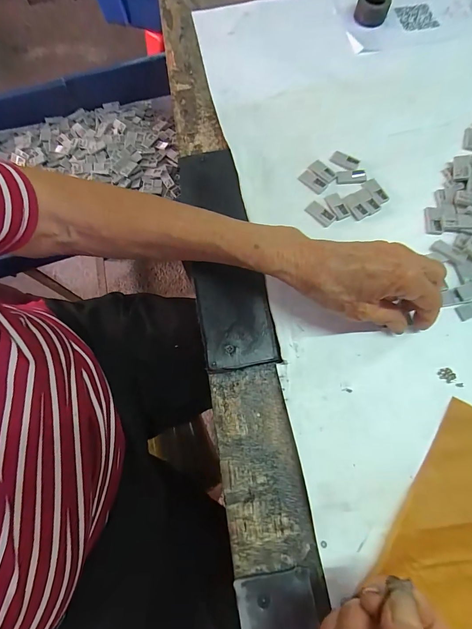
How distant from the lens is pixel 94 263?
3.400ft

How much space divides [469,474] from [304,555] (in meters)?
0.134

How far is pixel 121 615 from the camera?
281 millimetres

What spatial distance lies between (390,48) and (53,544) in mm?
573

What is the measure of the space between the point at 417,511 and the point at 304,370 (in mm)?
122

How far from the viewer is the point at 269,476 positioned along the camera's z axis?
9.58 inches

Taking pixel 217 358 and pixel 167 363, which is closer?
pixel 217 358

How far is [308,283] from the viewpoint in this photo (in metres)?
0.216

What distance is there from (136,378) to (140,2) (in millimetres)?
719

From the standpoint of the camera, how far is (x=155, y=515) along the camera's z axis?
0.334 m

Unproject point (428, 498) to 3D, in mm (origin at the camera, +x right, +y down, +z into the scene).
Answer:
(138, 132, 233)

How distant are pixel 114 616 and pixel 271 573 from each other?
0.162 meters

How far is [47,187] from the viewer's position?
233 millimetres

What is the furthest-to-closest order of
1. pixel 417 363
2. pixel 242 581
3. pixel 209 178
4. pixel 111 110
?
pixel 111 110 → pixel 209 178 → pixel 417 363 → pixel 242 581

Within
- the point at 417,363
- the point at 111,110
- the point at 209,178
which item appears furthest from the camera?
the point at 111,110

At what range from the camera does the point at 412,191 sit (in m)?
0.308

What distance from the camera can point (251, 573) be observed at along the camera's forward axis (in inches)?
8.87

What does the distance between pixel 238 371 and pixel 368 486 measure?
125mm

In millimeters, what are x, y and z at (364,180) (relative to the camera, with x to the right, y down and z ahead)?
(126, -132, 308)

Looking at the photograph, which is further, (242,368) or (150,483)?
(150,483)

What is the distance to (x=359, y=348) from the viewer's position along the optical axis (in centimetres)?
26.6

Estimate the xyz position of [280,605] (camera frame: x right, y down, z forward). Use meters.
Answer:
(0.029, 0.194, 0.219)
